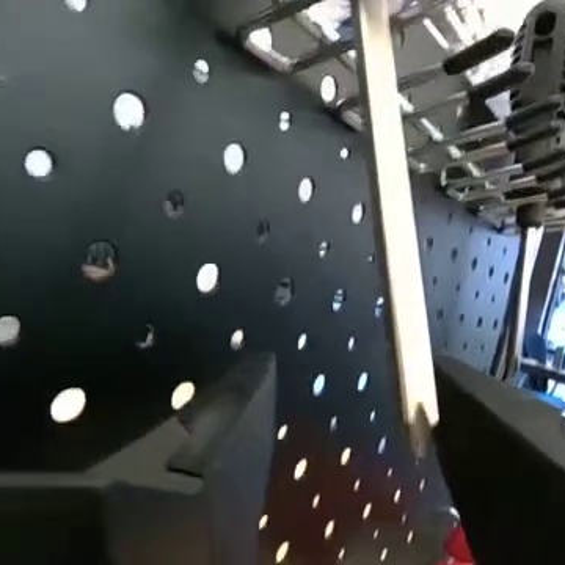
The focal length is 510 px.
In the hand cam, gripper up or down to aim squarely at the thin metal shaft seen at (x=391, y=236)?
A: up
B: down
A: up
